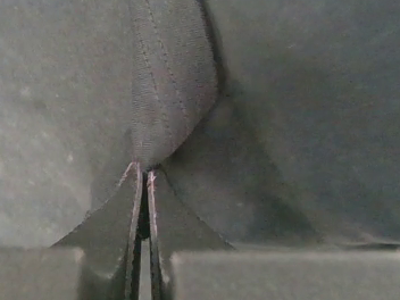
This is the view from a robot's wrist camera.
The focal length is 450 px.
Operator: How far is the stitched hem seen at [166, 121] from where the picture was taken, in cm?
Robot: around 14.3 cm
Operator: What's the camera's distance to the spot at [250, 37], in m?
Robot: around 0.129 m
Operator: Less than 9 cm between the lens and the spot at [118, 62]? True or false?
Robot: false
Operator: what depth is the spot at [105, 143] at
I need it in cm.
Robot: around 18.6 cm
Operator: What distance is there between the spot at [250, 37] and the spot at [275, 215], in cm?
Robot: around 6.0 cm
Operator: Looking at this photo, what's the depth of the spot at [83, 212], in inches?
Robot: around 8.5 in
